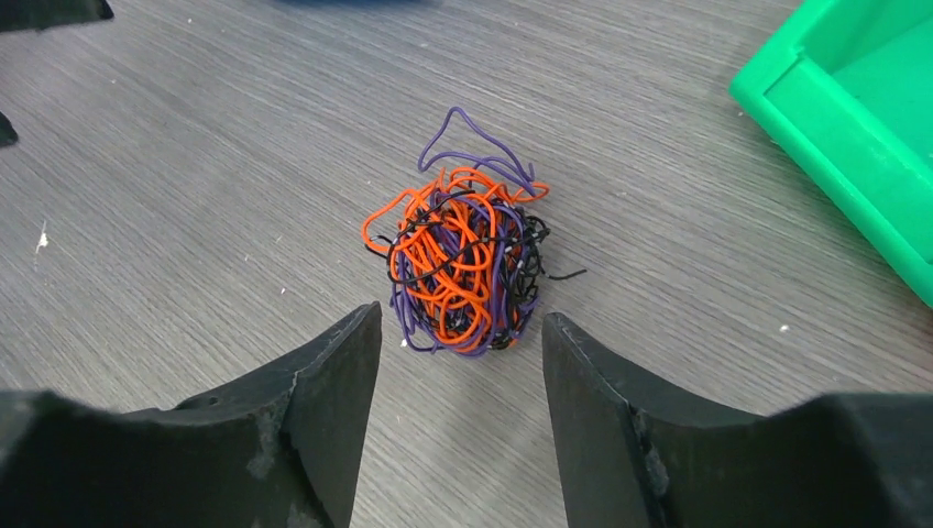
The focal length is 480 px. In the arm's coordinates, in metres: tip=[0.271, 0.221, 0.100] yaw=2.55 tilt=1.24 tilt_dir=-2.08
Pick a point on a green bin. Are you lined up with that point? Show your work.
Green bin: at (834, 85)
Spot straight below the gripper: (489, 346)
Gap right in the picture ~ 0.142 m
Gap up in the picture ~ 0.094 m
Picture right, in the arm's axes = (cos(yaw), sin(yaw)) = (cos(2.55), sin(2.55)) = (-0.830, 0.558)
Picture up, in the arm's axes = (-sin(yaw), cos(yaw)) = (-0.558, -0.830)
Move = gap right * picture right + gap up * picture up = 0.142 * (-0.830, 0.558) + 0.094 * (-0.558, -0.830) = (-0.170, 0.001) m
Target = tip + move = (0.271, 0.221) + (-0.170, 0.001) = (0.101, 0.222) m
Length of the move = sqrt((-0.170)**2 + 0.001**2) = 0.170 m
Lined up (within 0.02 m)? 0.170 >= 0.02, so no
